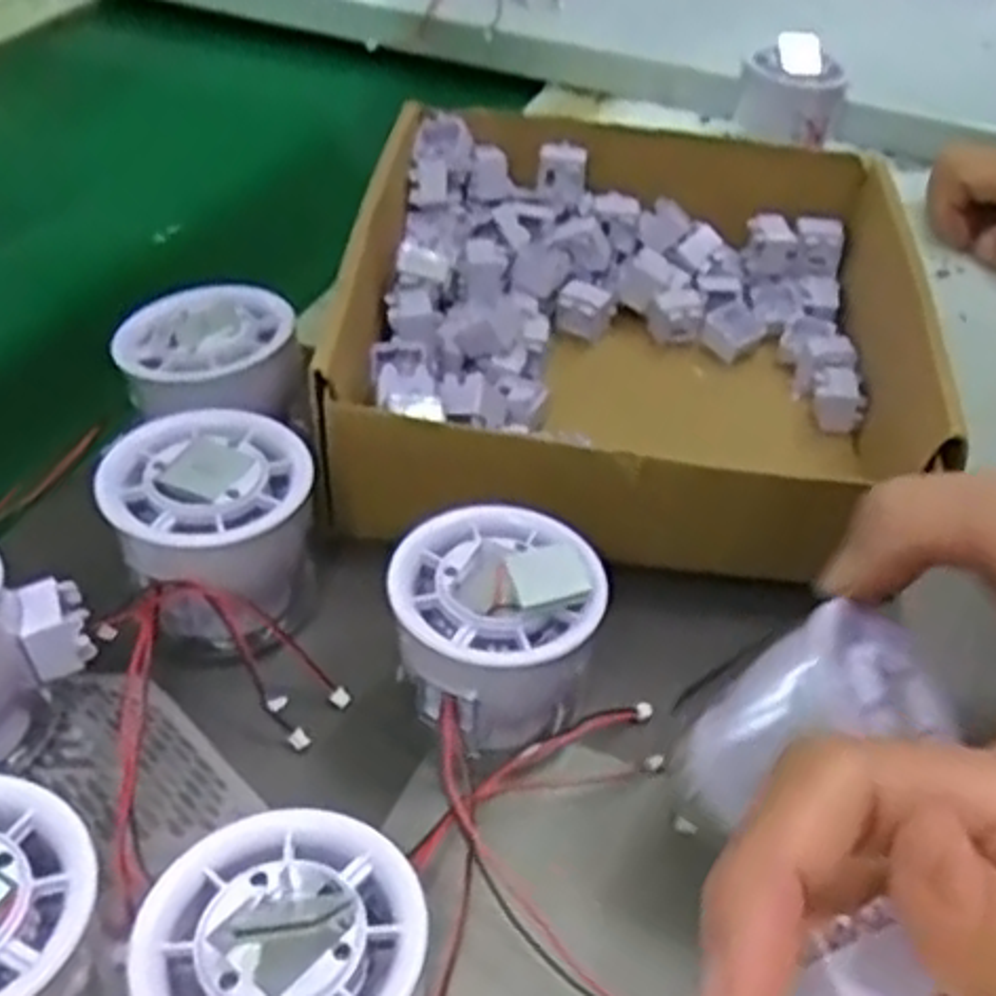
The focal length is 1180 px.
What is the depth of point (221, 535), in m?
0.323
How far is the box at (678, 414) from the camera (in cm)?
44.2
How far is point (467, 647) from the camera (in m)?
0.306
